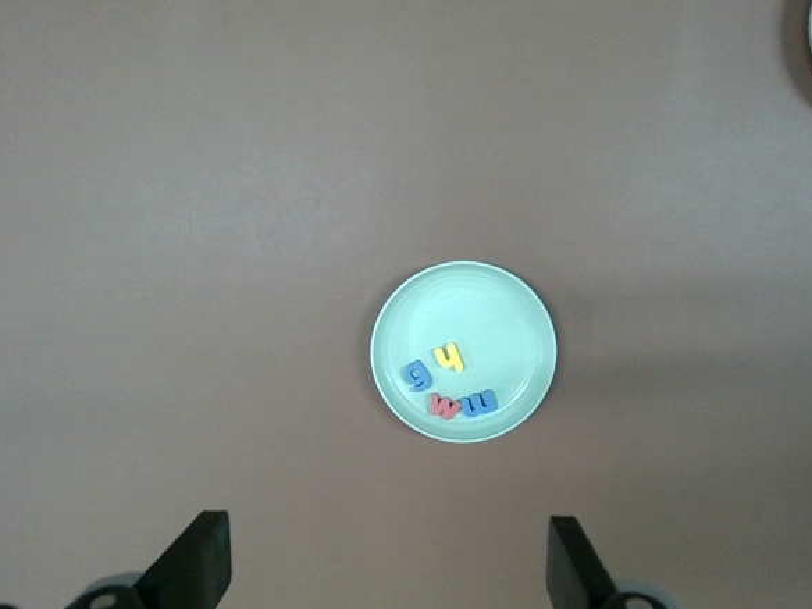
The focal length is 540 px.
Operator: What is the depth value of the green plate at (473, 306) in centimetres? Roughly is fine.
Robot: 59 cm
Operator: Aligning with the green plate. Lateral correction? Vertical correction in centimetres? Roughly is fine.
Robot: Right: 6 cm, up: 6 cm
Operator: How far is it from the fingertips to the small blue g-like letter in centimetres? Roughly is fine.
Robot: 44 cm
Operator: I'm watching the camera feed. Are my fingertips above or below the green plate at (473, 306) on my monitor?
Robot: Below
